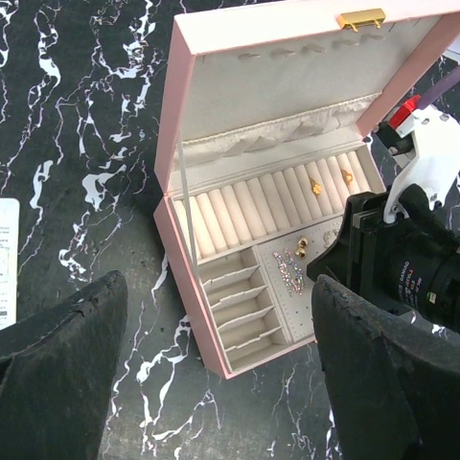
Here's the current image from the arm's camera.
Can you confirm the jaws are lined up with the box located at (292, 71) to within 4cm? (yes/no) no
How much more forward travel do the fingers need to be level with the box located at (292, 71)? Still 20.3cm.
